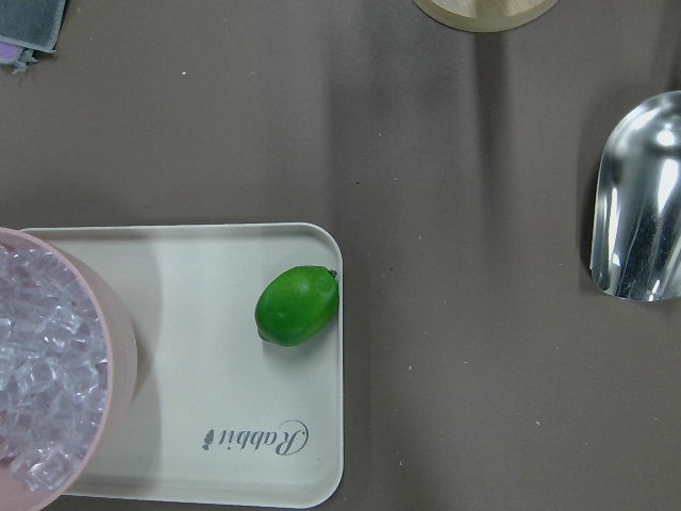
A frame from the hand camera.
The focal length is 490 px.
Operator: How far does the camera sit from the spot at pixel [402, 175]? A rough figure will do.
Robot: The depth is 40 centimetres.
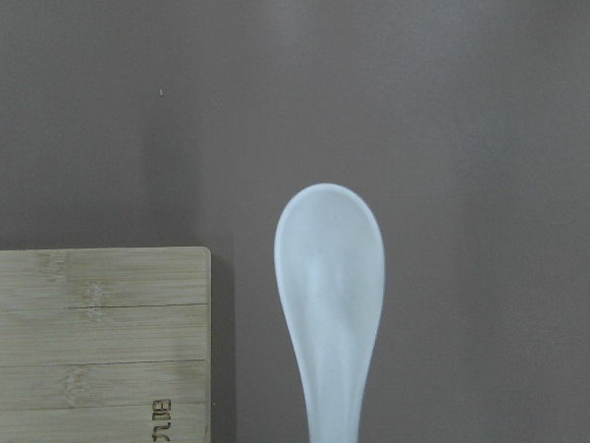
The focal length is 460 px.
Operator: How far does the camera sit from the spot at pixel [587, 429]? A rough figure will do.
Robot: The depth is 27 centimetres.
